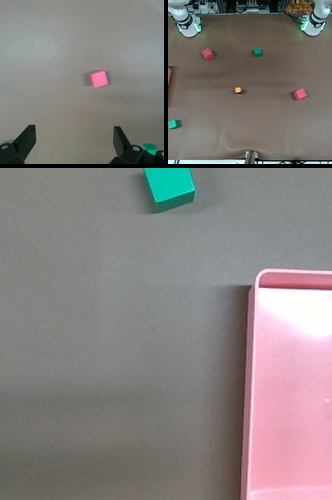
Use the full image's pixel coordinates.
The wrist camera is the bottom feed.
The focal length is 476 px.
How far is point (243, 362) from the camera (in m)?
0.62
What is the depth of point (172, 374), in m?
0.62
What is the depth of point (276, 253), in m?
0.60
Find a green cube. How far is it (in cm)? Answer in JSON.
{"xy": [168, 179], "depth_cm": 54.3}
